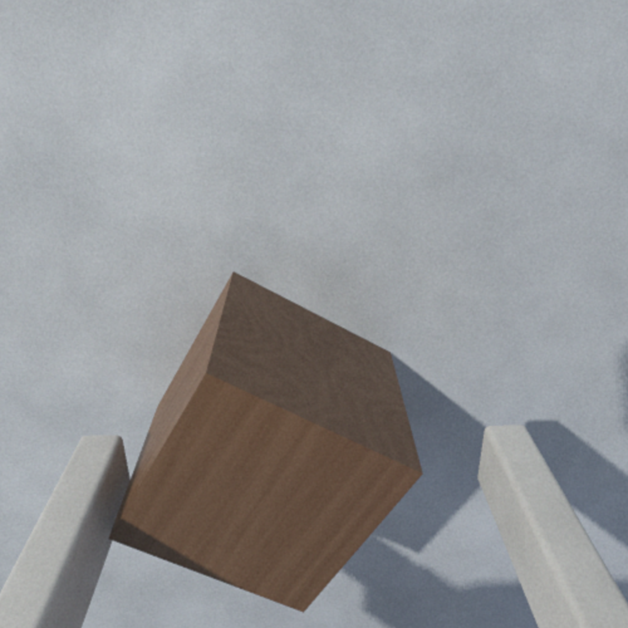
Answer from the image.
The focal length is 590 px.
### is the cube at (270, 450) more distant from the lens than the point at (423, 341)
Nope.

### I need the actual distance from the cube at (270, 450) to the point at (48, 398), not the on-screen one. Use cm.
It comes to 10 centimetres.

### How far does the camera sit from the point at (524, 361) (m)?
Around 0.19 metres.

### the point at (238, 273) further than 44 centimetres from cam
Nope.

